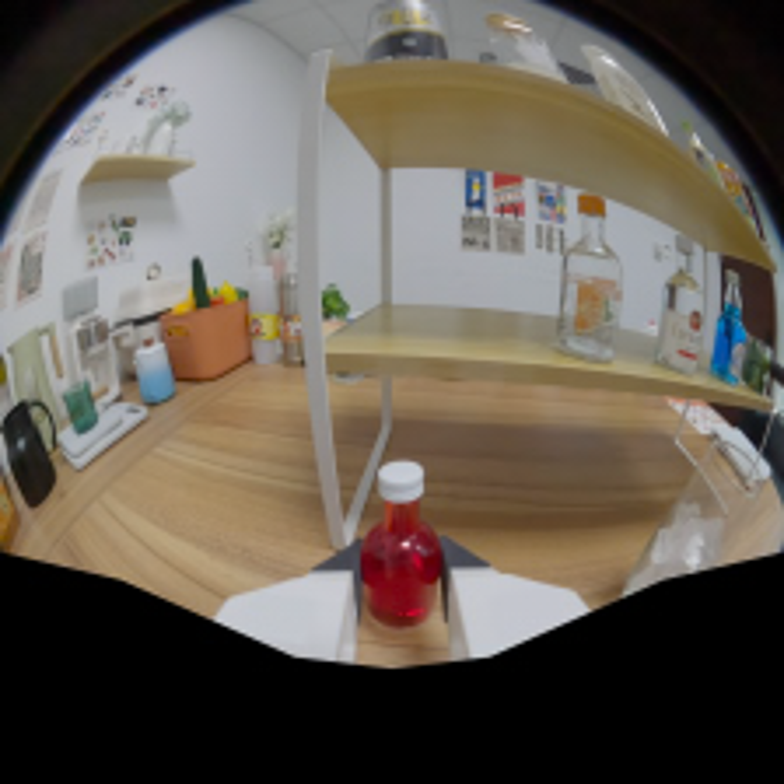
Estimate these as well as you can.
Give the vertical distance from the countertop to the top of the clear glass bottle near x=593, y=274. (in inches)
It reaches 9.8 inches.
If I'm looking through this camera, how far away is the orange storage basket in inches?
It's about 20.3 inches away.
